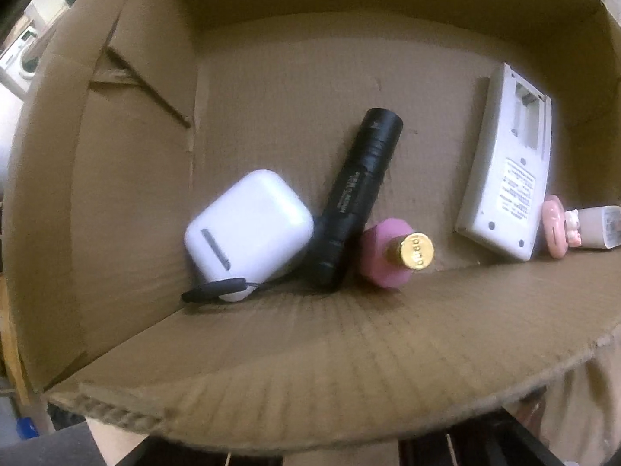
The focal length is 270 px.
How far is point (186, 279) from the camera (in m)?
0.110
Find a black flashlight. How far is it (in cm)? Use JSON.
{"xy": [344, 218], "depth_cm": 11.0}
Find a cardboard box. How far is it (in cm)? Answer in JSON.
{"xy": [181, 78], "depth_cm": 10.0}
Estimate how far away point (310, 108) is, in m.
0.124
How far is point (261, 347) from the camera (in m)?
0.061
